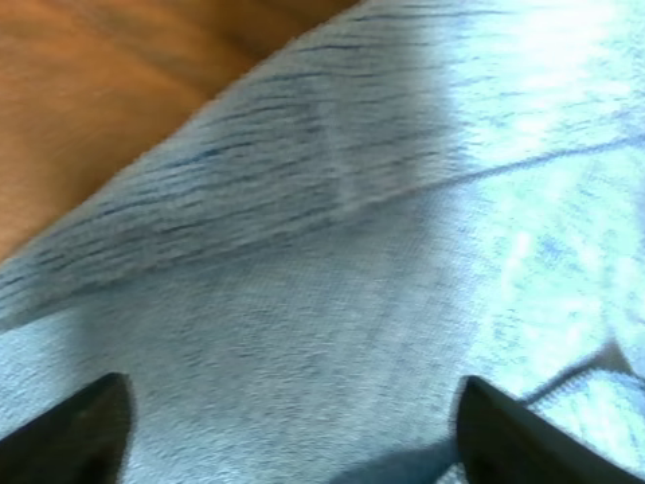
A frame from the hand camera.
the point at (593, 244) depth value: 19.7 cm
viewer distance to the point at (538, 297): 18.7 cm
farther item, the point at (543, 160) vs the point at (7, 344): The point at (543, 160)
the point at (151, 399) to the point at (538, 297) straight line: 15.4 cm
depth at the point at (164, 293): 12.7 cm
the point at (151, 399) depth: 12.7 cm
